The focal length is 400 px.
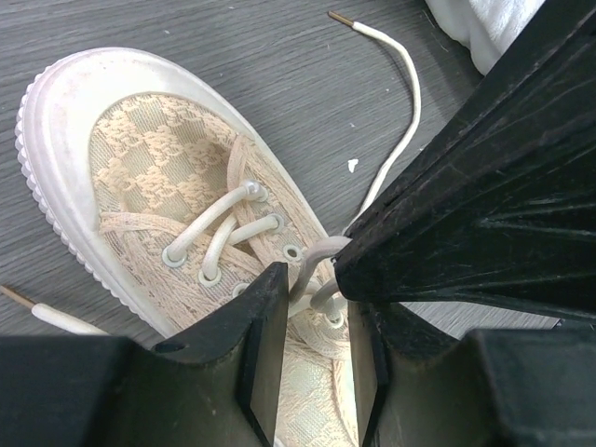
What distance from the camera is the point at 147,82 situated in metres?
0.16

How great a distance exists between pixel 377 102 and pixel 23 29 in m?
0.20

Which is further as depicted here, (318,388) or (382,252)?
(318,388)

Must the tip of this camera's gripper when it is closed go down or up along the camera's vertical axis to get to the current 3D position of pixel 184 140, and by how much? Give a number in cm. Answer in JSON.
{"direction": "up", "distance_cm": 5.4}

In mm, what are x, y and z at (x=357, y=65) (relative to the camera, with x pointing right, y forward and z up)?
(41, 275, 109)

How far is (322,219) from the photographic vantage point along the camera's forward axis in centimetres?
24.2

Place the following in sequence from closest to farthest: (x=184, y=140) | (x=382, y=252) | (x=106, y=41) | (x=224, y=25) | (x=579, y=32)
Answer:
(x=579, y=32)
(x=382, y=252)
(x=184, y=140)
(x=106, y=41)
(x=224, y=25)

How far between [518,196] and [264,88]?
200 mm

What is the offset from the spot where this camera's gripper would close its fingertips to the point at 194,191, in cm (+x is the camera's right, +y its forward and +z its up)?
(-5.2, 3.0, 3.3)

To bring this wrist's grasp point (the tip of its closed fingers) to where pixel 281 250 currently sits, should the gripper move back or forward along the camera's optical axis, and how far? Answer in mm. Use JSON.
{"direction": "forward", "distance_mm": 20}

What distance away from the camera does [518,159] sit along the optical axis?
6.0 centimetres

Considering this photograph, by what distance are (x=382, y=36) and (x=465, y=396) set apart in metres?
0.29

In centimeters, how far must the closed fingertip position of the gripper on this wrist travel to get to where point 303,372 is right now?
4.0

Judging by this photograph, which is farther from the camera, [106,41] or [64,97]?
[106,41]

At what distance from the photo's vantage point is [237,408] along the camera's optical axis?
2.42 inches

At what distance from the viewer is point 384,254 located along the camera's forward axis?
0.08m

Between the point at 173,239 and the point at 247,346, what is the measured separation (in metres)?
0.09

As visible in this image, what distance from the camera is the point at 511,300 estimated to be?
86 millimetres

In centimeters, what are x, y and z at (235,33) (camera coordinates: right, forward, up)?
(-3.7, 24.2, 11.3)

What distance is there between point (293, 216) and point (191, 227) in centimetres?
4.6

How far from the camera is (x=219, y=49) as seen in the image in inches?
9.28

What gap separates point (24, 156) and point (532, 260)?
0.576 ft

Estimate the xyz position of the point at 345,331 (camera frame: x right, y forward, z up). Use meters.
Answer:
(0.019, 0.158, -0.043)

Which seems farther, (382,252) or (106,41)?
(106,41)

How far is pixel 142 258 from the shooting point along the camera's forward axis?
0.15 meters

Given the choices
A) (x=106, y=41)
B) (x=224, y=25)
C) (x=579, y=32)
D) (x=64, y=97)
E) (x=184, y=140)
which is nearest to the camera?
(x=579, y=32)

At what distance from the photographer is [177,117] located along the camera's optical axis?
169mm
